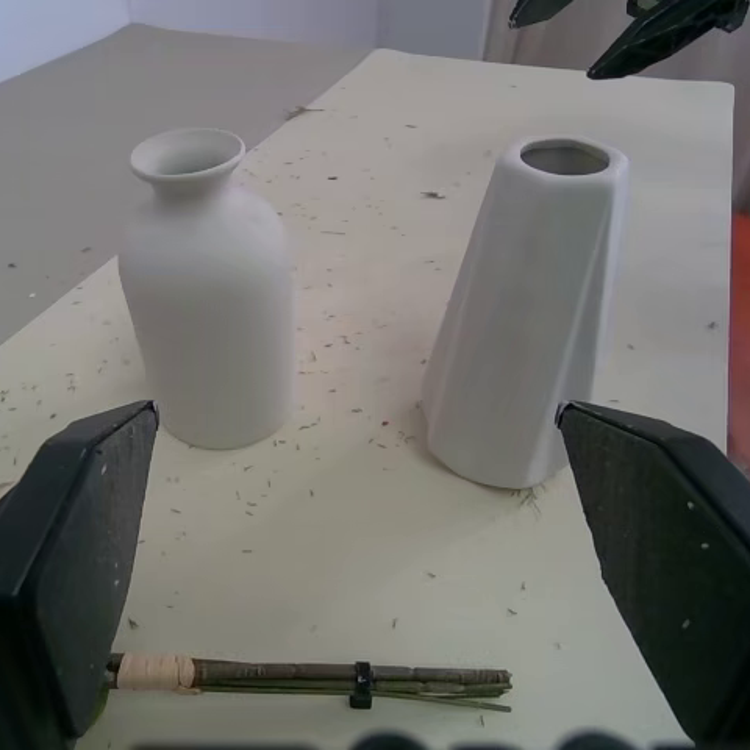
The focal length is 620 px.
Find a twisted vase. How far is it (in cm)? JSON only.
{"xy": [528, 313], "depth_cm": 22.6}
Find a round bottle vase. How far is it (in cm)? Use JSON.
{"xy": [205, 288], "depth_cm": 24.6}
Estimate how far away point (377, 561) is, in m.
0.260
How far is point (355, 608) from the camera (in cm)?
24.5
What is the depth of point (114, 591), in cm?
8.1
